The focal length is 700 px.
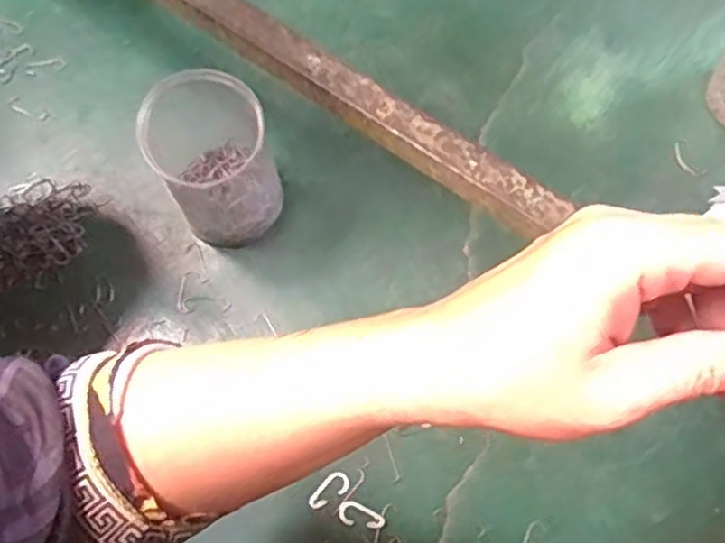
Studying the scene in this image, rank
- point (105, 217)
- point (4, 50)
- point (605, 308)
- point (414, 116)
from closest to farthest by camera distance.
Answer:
point (605, 308), point (414, 116), point (105, 217), point (4, 50)

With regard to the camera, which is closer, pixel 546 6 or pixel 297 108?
pixel 297 108

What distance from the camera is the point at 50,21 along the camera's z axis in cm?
77.5

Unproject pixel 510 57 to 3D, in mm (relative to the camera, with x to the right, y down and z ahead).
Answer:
(155, -225, 732)

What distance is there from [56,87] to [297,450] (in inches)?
24.30

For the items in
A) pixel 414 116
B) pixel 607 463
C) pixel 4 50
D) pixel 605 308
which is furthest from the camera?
pixel 4 50

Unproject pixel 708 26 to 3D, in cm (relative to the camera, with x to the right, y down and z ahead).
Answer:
(37.3, -26.4, 75.0)

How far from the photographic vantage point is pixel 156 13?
771mm

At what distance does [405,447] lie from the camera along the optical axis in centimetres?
59.8

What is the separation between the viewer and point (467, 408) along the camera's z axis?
21.8cm

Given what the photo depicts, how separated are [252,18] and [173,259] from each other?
0.239 meters

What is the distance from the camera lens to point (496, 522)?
0.570 m

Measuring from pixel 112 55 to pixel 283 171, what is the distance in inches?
9.47

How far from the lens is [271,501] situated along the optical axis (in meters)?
0.586

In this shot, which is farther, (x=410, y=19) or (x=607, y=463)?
(x=410, y=19)

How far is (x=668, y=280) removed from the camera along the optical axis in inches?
7.90

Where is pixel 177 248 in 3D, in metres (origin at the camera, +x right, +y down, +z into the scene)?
(-0.176, -0.022, 0.668)

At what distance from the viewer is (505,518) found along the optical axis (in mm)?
572

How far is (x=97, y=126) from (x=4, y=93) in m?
0.115

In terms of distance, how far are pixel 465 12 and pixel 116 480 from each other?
2.099ft

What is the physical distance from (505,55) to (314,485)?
0.473 metres

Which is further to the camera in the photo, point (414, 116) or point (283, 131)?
point (283, 131)

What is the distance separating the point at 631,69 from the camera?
73.4cm
